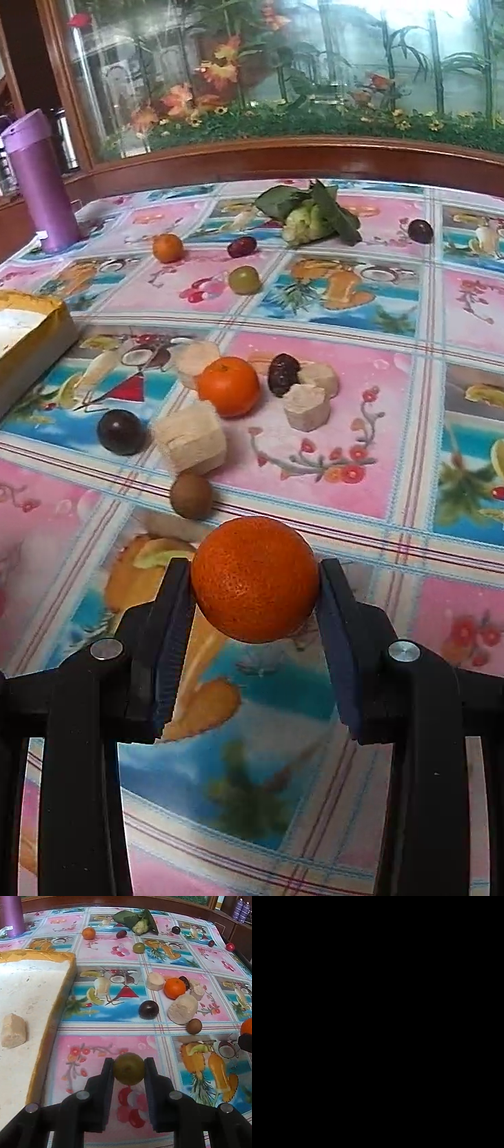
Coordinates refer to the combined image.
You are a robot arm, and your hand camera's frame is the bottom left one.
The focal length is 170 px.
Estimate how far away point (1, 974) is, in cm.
25.4
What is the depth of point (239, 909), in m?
0.99
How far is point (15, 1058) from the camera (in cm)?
16.9
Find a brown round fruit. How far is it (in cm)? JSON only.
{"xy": [194, 1026], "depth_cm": 21.3}
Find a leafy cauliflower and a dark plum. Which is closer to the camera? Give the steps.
Leafy cauliflower: pixel (142, 922), depth ~ 39.1 cm
Dark plum: pixel (149, 1010), depth ~ 22.0 cm
Comparison: 22.0 < 39.1
Closer to the camera: dark plum
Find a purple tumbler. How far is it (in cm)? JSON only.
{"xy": [11, 903], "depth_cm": 30.2}
